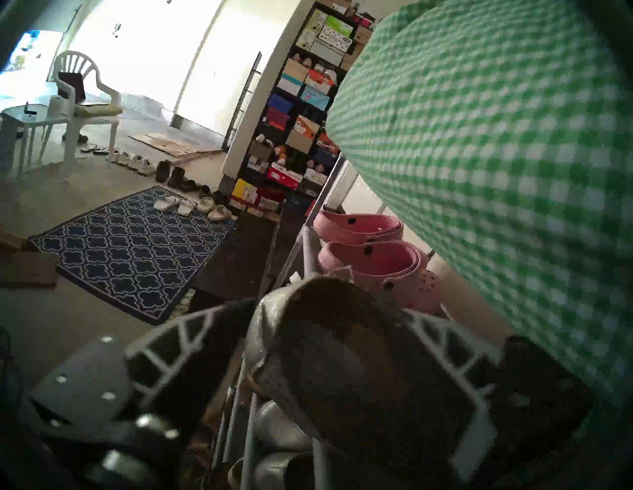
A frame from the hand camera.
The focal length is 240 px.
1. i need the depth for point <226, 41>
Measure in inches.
143.8 in, roughly.
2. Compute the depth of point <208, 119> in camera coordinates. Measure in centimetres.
It's about 417.1 cm away.
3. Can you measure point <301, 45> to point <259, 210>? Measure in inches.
Around 52.8 in.
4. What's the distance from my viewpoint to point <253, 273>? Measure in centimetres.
The depth is 119.6 cm.
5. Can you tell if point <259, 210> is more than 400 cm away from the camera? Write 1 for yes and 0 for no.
0
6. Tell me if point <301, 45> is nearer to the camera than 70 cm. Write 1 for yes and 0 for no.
0
